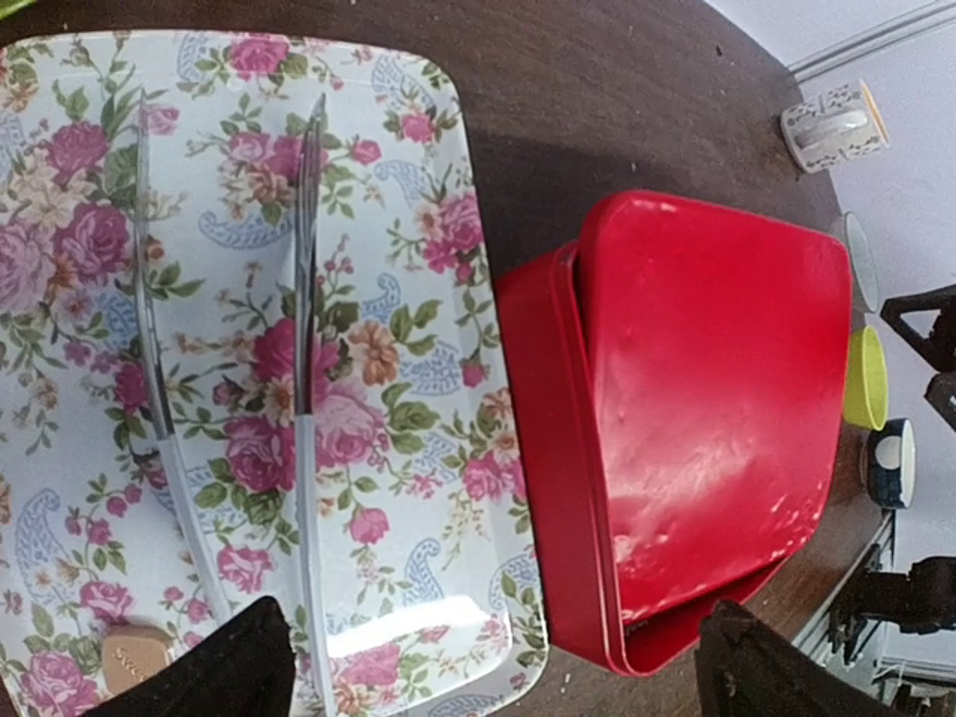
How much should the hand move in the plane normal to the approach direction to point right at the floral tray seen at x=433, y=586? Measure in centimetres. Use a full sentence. The alignment correction needed for the floral tray seen at x=433, y=586 in gripper coordinates is 2.5 centimeters to the left and 7.2 centimeters down.
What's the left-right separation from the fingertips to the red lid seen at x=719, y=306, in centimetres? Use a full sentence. The sideways correction needed to align the end effector with the red lid is 9.2 centimeters to the right.
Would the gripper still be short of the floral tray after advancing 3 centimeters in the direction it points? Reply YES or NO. YES
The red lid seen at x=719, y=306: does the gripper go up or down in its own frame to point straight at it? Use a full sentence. For pointing at the red lid seen at x=719, y=306, the required vertical shift in the gripper's own frame is up.
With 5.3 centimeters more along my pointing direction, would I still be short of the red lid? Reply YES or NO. YES
